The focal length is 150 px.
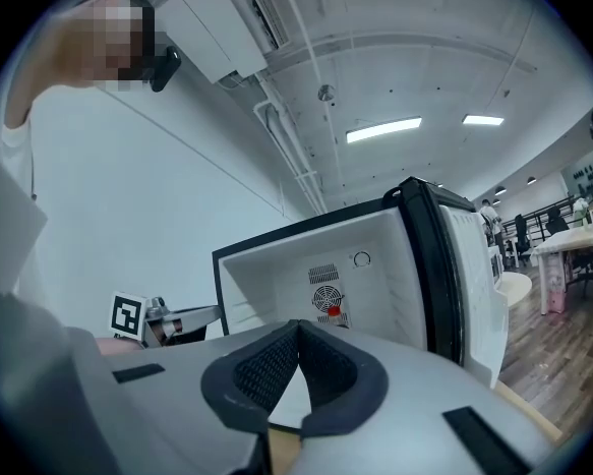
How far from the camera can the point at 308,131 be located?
2467mm

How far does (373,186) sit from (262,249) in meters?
5.16

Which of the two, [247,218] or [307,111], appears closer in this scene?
[247,218]

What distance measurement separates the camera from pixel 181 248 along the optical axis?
0.72 metres

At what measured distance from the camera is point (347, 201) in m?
4.74

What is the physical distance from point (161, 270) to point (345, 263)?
797 millimetres

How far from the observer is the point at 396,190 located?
196 millimetres

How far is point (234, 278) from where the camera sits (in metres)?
0.35

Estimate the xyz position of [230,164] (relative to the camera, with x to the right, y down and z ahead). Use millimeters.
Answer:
(-627, -699, 1325)

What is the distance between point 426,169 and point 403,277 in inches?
234.88

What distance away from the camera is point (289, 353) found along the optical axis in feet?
0.29

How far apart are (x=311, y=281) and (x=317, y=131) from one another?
2.91 m

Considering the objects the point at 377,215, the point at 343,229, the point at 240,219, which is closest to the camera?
the point at 377,215

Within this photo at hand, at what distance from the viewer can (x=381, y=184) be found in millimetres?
4414

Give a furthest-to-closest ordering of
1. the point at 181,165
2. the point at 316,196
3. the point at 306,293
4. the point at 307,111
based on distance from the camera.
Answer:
the point at 316,196 → the point at 307,111 → the point at 181,165 → the point at 306,293

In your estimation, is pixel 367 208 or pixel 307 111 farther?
pixel 307 111

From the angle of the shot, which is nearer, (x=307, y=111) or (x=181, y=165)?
(x=181, y=165)

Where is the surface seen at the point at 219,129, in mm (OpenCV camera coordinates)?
(-746, -1048, 1229)

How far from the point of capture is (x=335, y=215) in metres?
0.25

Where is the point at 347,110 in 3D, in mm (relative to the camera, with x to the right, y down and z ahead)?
(838, -2125, 2080)

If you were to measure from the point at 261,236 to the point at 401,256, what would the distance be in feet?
0.82

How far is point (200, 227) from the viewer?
879 millimetres

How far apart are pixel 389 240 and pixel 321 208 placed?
12.225ft
